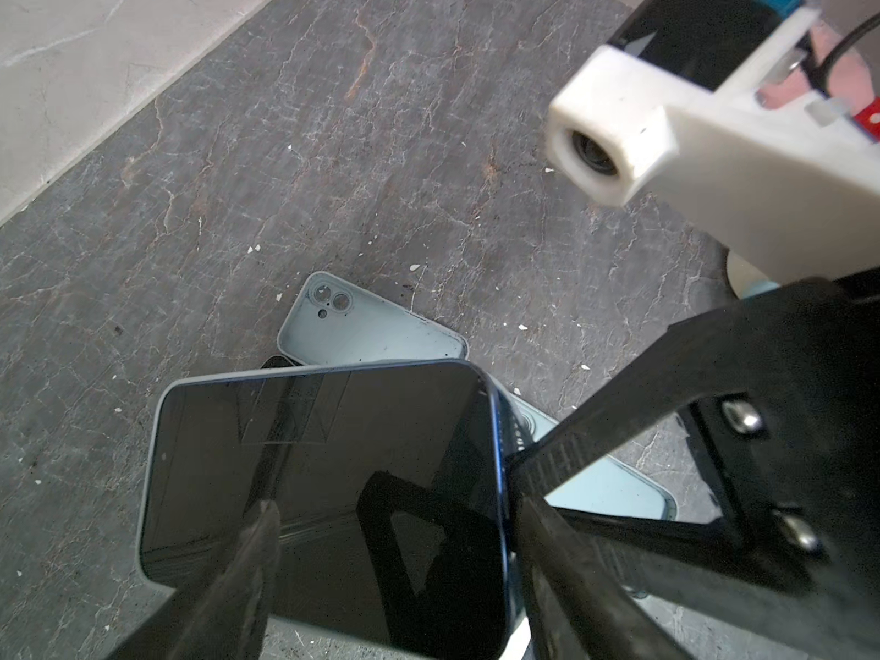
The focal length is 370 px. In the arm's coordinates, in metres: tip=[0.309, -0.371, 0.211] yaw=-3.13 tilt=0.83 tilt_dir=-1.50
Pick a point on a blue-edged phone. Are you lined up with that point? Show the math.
Blue-edged phone: pixel (329, 486)
Spot straight below the gripper: (397, 520)
Error right in the picture ~ -0.022 m
Error up in the picture ~ 0.008 m
Picture right, in the arm's axes = (cos(yaw), sin(yaw)) = (cos(-3.13), sin(-3.13)) = (-1.000, -0.012)
Picture up, in the arm's axes = (-sin(yaw), cos(yaw)) = (0.012, -1.000)
Move = error right * picture right + error up * picture up = -0.022 * (-1.000, -0.012) + 0.008 * (0.012, -1.000) = (0.022, -0.008) m
Target = tip + move = (0.309, -0.371) + (0.022, -0.008) = (0.331, -0.379) m
Distance to move = sqrt(0.022**2 + (-0.008)**2) = 0.023 m
Lined up (within 0.02 m)? 0.023 >= 0.02, so no
